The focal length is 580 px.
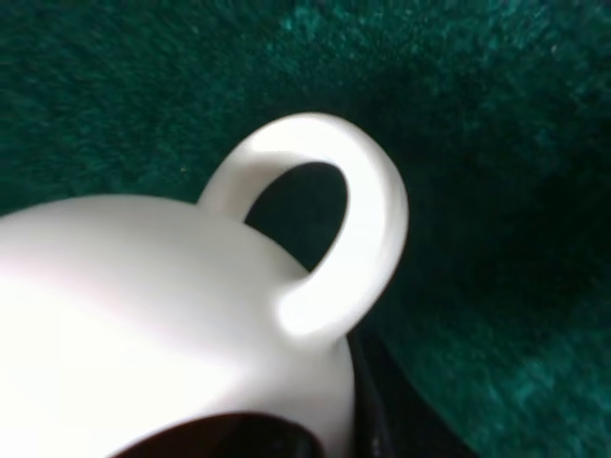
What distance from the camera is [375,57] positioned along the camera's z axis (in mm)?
165

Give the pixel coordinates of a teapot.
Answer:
[144,305]

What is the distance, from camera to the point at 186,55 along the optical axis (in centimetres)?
17.2

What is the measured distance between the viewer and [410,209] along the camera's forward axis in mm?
172

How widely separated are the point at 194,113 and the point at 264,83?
0.024 metres

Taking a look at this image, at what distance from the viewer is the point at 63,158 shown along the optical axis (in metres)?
0.184

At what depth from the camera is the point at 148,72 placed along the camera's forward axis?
0.175 meters

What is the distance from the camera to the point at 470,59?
161 mm

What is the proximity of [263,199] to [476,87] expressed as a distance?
0.229 ft

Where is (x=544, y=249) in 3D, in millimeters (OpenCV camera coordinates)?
(68, 5, 170)

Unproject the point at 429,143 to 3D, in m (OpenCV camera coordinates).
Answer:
(0.034, -0.025, 0.168)

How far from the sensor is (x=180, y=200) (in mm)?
182

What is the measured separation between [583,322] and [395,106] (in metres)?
0.084

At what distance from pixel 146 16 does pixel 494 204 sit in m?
0.115

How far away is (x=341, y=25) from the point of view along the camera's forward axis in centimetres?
16.4
